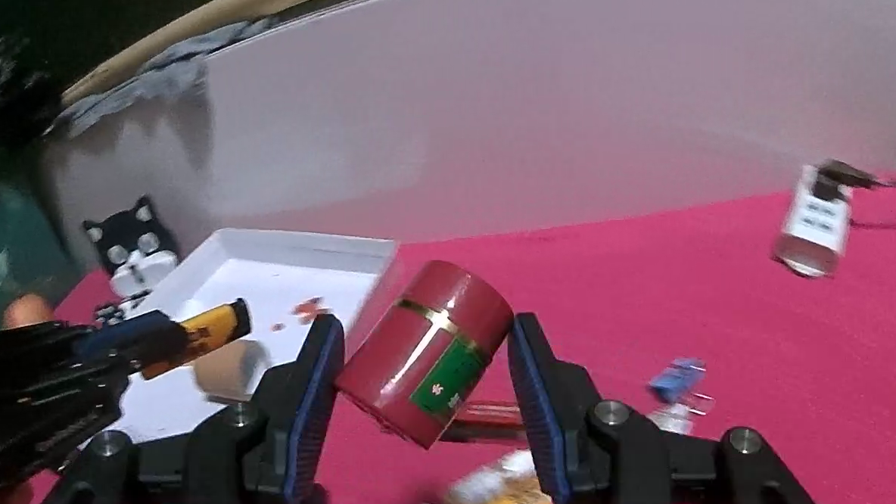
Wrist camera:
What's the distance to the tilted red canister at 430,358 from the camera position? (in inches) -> 3.8in
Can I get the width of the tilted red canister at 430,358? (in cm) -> 2.7cm
